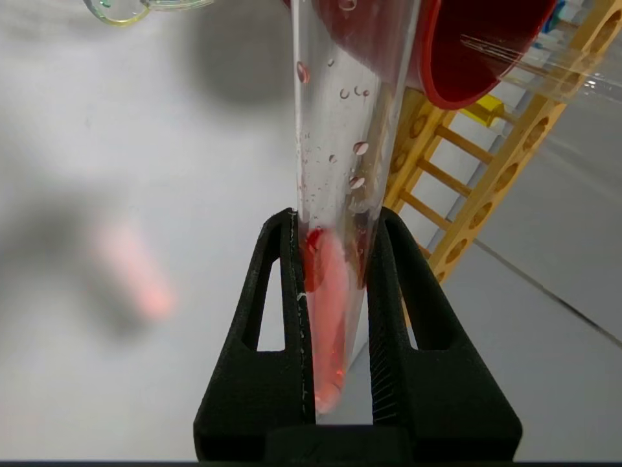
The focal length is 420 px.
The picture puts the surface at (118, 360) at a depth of 10 inches.
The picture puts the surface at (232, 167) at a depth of 9 inches.
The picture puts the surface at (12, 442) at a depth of 9 inches.
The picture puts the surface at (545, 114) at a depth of 10 inches.
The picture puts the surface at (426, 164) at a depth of 13 inches.
